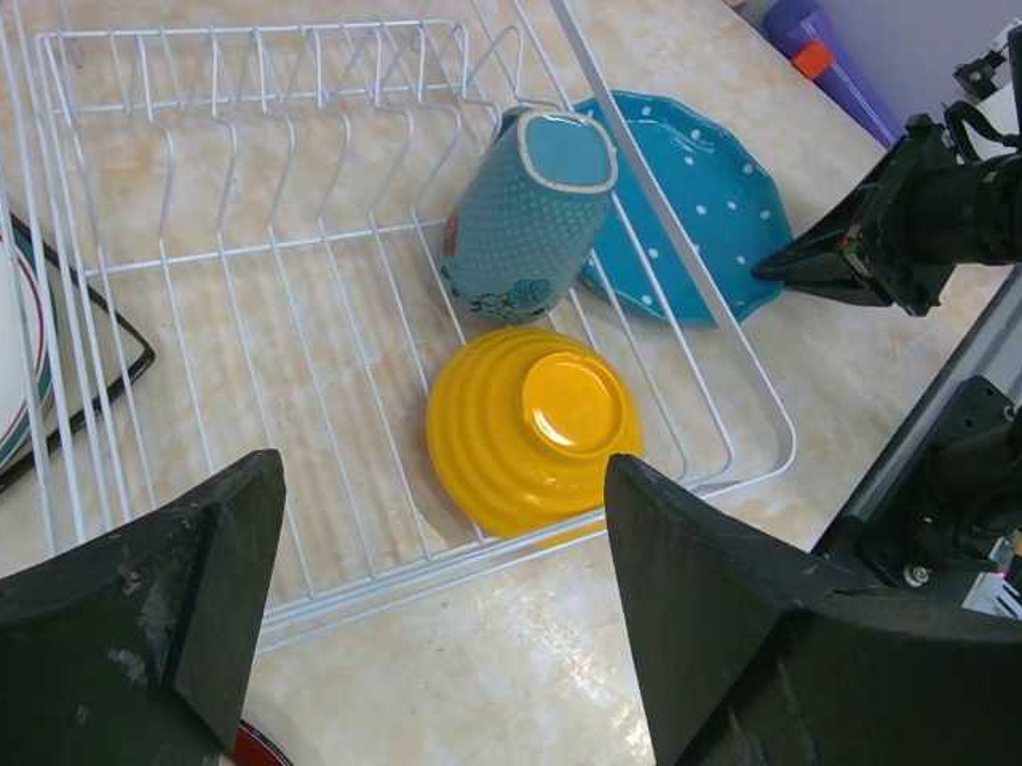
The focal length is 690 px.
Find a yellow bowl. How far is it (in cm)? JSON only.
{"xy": [534, 415], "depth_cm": 32.9}
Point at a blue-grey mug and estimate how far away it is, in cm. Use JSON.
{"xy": [524, 222], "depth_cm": 32.5}
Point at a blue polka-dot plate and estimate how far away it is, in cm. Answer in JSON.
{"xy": [722, 192], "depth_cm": 52.8}
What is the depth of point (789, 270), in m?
0.462
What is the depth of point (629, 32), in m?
0.584
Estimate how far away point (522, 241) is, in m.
0.334
